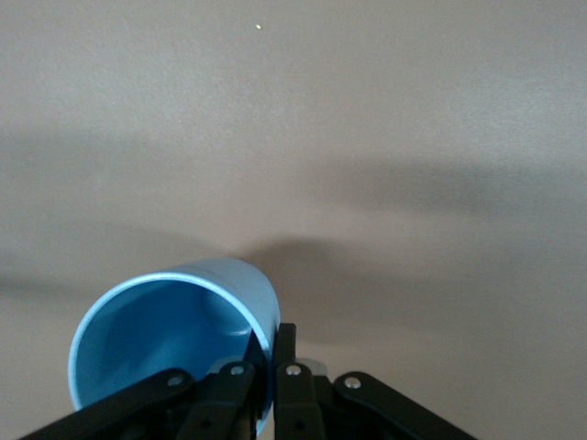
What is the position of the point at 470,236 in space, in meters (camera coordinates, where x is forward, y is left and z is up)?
(0.239, -0.118, -0.008)

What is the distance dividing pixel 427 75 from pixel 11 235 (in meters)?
0.31

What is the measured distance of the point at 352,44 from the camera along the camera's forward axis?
0.706ft

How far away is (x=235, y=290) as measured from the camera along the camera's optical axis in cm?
13.8

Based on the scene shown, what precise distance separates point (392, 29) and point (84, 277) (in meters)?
0.27

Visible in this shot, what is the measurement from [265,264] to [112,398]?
152 millimetres

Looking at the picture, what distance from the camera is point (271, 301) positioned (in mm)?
185

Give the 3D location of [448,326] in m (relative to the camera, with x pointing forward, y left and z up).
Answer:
(0.255, -0.109, -0.074)

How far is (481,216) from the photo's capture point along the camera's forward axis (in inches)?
9.28

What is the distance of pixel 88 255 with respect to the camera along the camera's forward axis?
25.7cm

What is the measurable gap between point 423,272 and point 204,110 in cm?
18.3

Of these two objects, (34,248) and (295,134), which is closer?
(295,134)

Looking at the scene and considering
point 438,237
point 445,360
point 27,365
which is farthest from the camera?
point 27,365

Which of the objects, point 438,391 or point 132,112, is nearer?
point 132,112

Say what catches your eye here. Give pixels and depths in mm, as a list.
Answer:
- cup (169, 345): 187 mm

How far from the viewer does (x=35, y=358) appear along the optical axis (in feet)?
0.92

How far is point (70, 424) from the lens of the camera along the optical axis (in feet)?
0.31

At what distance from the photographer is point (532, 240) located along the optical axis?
0.779 feet
